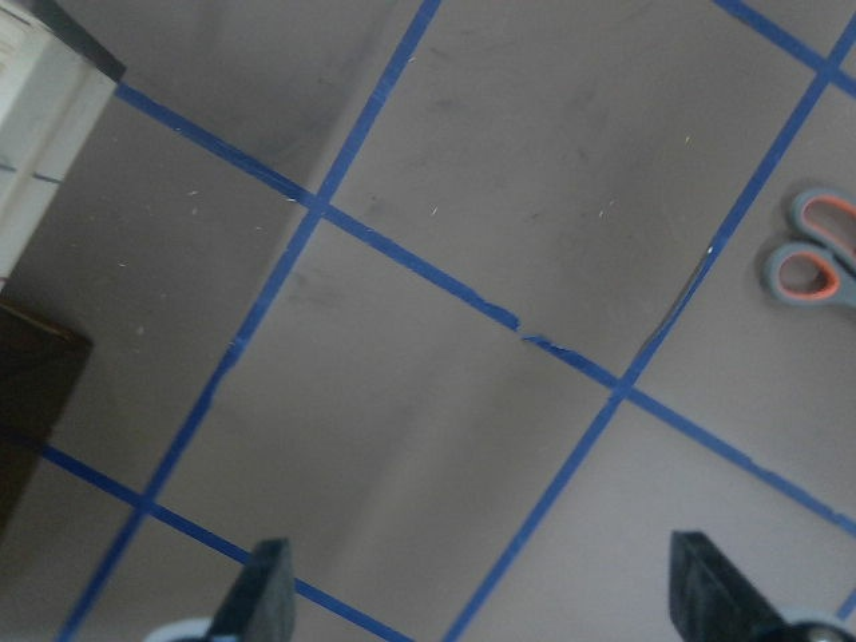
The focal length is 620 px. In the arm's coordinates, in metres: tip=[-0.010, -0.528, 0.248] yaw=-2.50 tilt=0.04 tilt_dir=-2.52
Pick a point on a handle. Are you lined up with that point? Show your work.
Handle: pixel (836, 286)
Going straight down, the gripper lands at: (437, 370)
Gap right in the image ≈ 0.263 m
Gap up in the image ≈ 0.050 m
Image right, in the arm's axes = (cos(yaw), sin(yaw)) = (cos(-2.50), sin(-2.50)) = (-0.801, -0.598)
Image up, in the arm's axes = (-sin(yaw), cos(yaw)) = (0.598, -0.801)
Move = gap right · image right + gap up · image up = 0.263 · (-0.801, -0.598) + 0.050 · (0.598, -0.801) = (-0.181, -0.197) m
New position = tip + move = (-0.010, -0.528) + (-0.181, -0.197) = (-0.191, -0.725) m
Length of the move = √((-0.181)² + (-0.197)²) = 0.268 m
Lined up (within 0.02 m)? 0.268 ≥ 0.02, so no
